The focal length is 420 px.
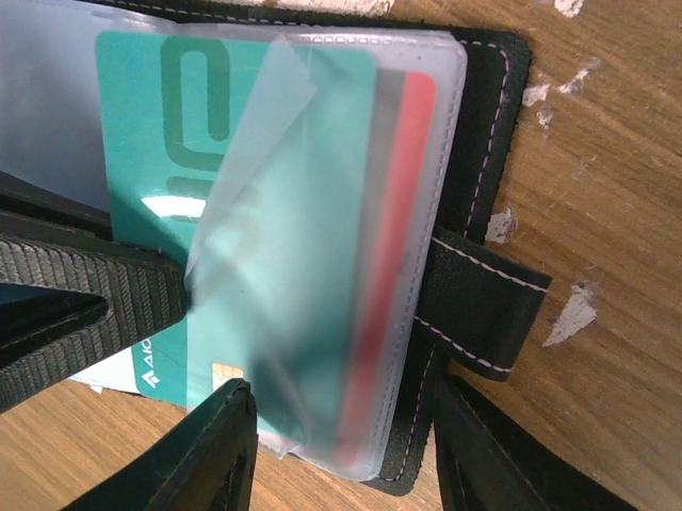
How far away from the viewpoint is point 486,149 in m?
0.079

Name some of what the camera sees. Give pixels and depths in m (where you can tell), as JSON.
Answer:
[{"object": "red card", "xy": [395, 213], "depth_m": 0.076}, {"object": "teal card", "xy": [137, 117], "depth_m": 0.083}, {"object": "clear sleeve", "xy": [256, 160]}]

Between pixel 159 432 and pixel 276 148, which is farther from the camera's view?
pixel 159 432

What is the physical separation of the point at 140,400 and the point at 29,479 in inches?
2.82

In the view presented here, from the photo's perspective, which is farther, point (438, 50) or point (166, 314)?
point (166, 314)

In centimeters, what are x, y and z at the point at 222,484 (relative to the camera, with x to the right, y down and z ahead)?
(-2.3, 4.3, 7.9)

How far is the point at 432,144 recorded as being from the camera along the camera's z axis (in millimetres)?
72

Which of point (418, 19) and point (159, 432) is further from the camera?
point (159, 432)

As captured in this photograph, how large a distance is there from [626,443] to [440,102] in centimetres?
7.9

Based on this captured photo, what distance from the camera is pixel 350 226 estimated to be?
0.257ft

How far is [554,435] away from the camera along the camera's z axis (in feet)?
0.297

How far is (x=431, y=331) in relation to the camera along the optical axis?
0.081 metres

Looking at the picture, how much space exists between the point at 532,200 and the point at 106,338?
0.301ft

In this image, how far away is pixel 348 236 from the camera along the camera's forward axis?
7.9cm

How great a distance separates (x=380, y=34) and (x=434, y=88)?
1.3cm

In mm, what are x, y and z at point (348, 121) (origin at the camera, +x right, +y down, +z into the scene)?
(1, -24, 73)

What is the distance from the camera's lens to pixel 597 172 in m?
0.078

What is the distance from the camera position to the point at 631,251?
78 millimetres
